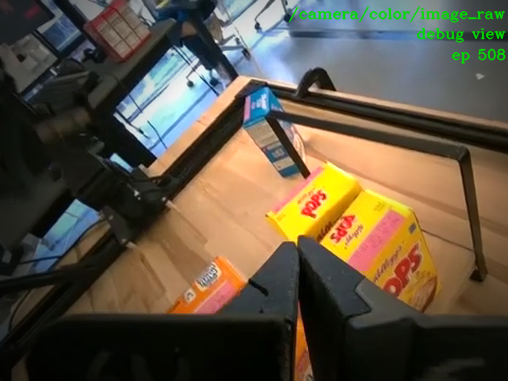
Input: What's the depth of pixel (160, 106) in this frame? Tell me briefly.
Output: Estimated at 351.7 cm.
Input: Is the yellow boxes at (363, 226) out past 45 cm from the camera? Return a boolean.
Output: False
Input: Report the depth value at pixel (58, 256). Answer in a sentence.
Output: It's 80.6 cm away.
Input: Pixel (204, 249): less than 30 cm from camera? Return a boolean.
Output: False
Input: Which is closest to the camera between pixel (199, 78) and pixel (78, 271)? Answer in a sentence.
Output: That's pixel (78, 271).
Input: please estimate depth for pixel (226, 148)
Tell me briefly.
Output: 72.6 cm or so.
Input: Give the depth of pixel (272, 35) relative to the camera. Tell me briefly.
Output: Close to 337.0 cm.
